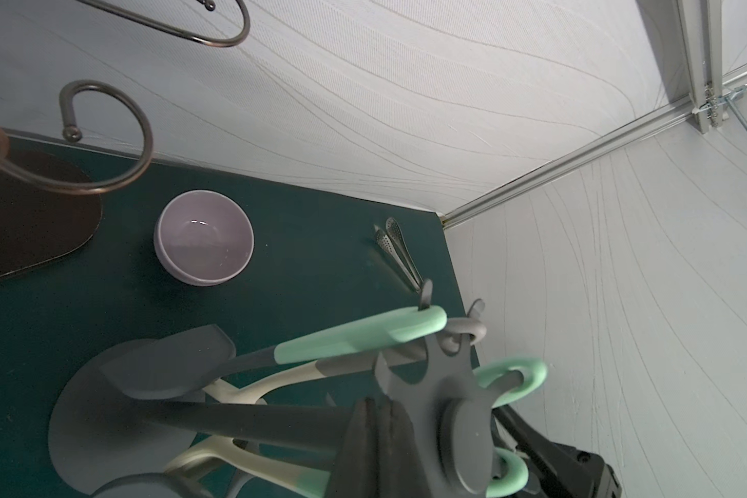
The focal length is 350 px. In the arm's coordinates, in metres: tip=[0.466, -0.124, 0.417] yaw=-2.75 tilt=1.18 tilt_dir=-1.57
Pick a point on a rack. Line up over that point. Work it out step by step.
Rack: at (457, 425)
Spot straight below the gripper: (108, 445)
Error right in the image ≈ 0.032 m
Error up in the image ≈ 0.001 m
Image right, in the arm's axes = (cos(yaw), sin(yaw)) = (cos(-2.75), sin(-2.75)) = (-0.924, -0.382)
Image up, in the arm's axes = (-sin(yaw), cos(yaw)) = (0.382, -0.924)
Move = error right · image right + error up · image up = 0.032 · (-0.924, -0.382) + 0.001 · (0.382, -0.924) = (-0.029, -0.013) m
Target = tip + move = (0.466, -0.124) + (-0.029, -0.013) = (0.437, -0.137) m
Distance to move = √((-0.029)² + (-0.013)²) = 0.032 m
Lined up already (within 0.02 m)? 0.032 ≥ 0.02, so no
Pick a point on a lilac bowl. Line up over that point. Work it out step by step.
Lilac bowl: at (190, 271)
Spot straight below the gripper: (108, 445)
Error right in the image ≈ 0.023 m
Error up in the image ≈ 0.178 m
Image right, in the arm's axes = (cos(yaw), sin(yaw)) = (cos(-2.75), sin(-2.75)) = (-0.924, -0.382)
Image up, in the arm's axes = (-sin(yaw), cos(yaw)) = (0.382, -0.924)
Move = error right · image right + error up · image up = 0.023 · (-0.924, -0.382) + 0.178 · (0.382, -0.924) = (0.047, -0.173) m
Target = tip + move = (0.466, -0.124) + (0.047, -0.173) = (0.513, -0.297) m
Distance to move = √(0.047² + (-0.173)²) = 0.179 m
Lined up already (within 0.02 m)? 0.179 ≥ 0.02, so no
